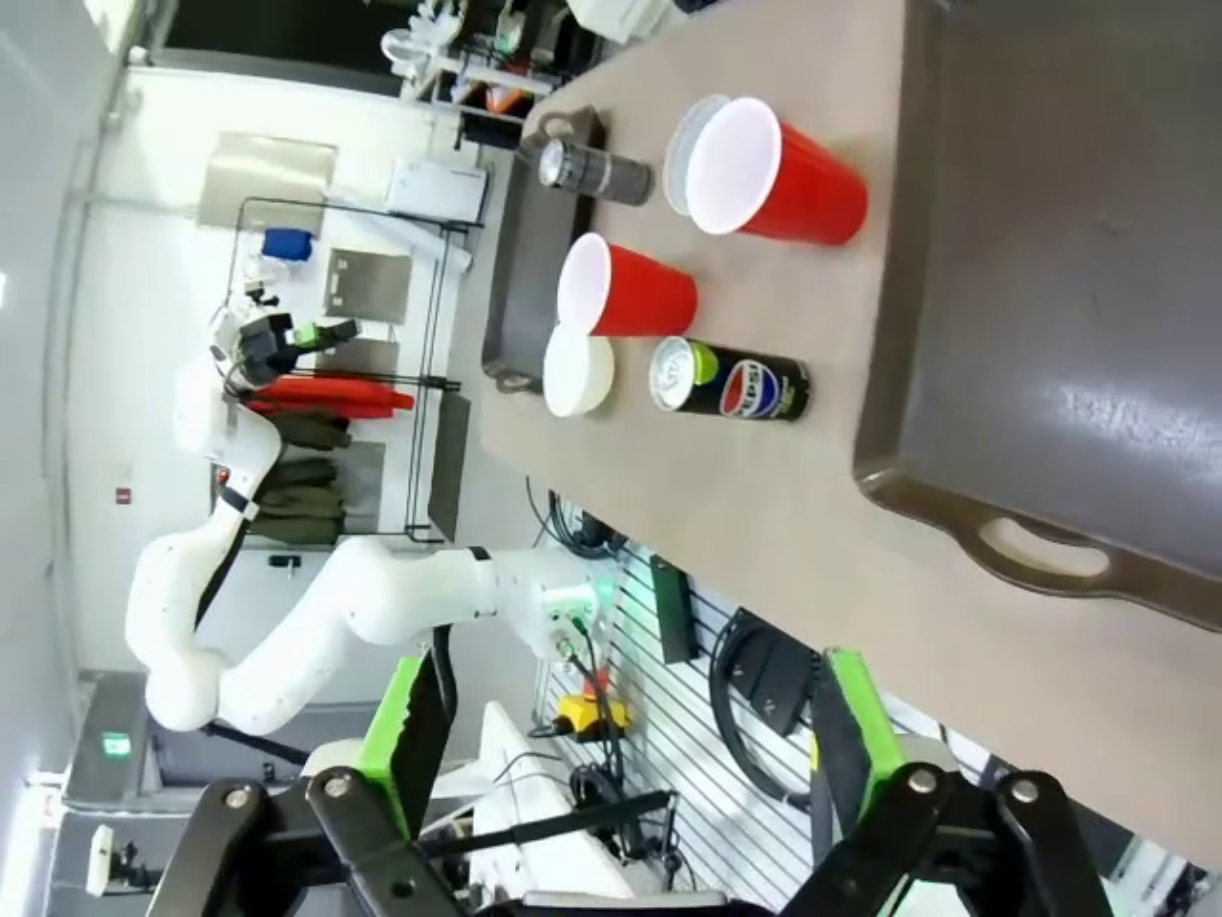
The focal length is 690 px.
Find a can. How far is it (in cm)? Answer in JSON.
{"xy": [697, 377], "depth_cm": 45.1}
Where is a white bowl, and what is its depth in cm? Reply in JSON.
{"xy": [579, 363], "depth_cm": 76.1}
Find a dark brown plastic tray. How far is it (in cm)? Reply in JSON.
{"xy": [1045, 386], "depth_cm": 33.8}
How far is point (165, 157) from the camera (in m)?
3.491
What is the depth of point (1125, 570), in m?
0.282
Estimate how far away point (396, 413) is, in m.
4.634
